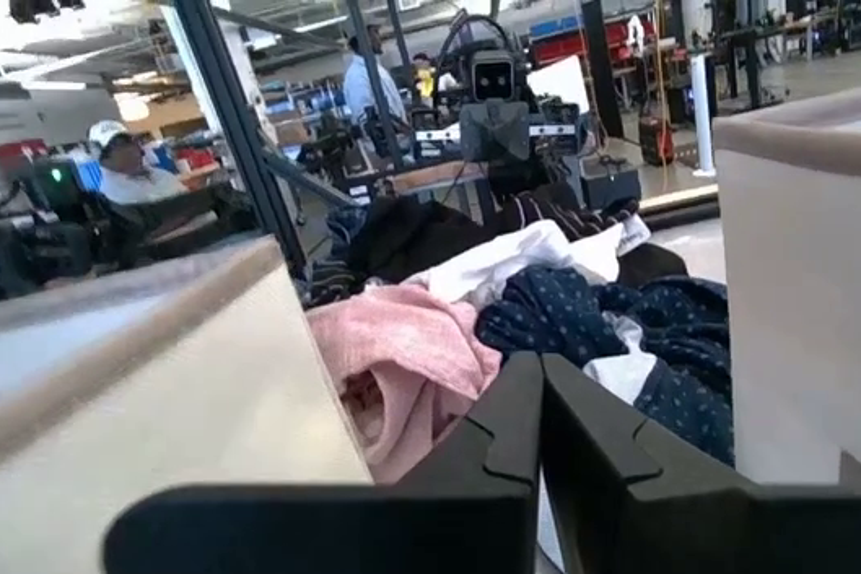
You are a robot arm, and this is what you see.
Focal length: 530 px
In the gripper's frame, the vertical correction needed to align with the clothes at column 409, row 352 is 0.08 m down.
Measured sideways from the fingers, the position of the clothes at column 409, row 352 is 0.06 m left.
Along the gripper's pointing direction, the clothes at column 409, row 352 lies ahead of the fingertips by 0.17 m.
